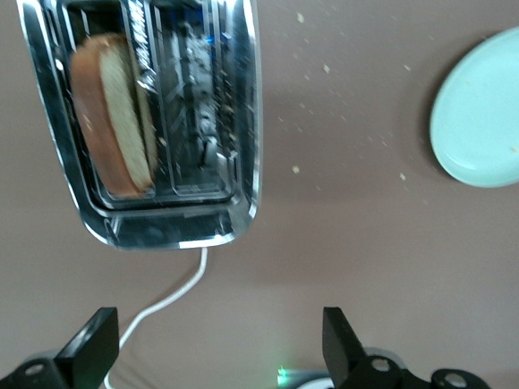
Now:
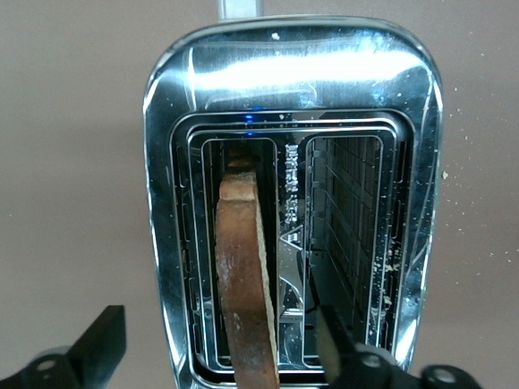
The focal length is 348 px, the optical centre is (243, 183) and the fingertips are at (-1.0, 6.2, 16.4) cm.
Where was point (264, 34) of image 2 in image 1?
out of view
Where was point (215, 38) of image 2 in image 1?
out of view
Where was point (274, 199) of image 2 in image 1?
[130, 51]
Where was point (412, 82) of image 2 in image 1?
out of view
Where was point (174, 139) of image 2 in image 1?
[41, 0]
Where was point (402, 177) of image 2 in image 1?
[224, 28]
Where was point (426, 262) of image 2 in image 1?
[258, 102]
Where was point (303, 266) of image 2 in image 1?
[161, 107]
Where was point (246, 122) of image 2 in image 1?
out of view
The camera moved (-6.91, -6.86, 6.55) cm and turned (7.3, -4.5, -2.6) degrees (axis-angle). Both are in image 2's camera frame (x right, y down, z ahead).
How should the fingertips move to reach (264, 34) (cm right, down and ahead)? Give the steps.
In image 1: out of view, so can't triangulate
Estimated depth ≈ 15.7 cm
Right of the camera = (x − centre x) × depth ÷ focal length = (264 − 243) × 15.7 ÷ 348 = 0.9 cm
Down from the camera = (y − centre y) × depth ÷ focal length = (34 − 183) × 15.7 ÷ 348 = -6.7 cm
Offset = (right, down, depth) − fingertips = (0.9, -6.7, 15.7) − (-1.0, 6.2, 16.4) = (1.9, -12.9, -0.7) cm
Would the fingertips close on that exact spot? no
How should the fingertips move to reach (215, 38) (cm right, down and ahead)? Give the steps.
In image 1: out of view, so can't triangulate
Estimated depth ≈ 15.8 cm
Right of the camera = (x − centre x) × depth ÷ focal length = (215 − 243) × 15.8 ÷ 348 = -1.3 cm
Down from the camera = (y − centre y) × depth ÷ focal length = (38 − 183) × 15.8 ÷ 348 = -6.6 cm
Offset = (right, down, depth) − fingertips = (-1.3, -6.6, 15.8) − (-1.0, 6.2, 16.4) = (-0.3, -12.8, -0.6) cm
Would the fingertips close on that exact spot? no
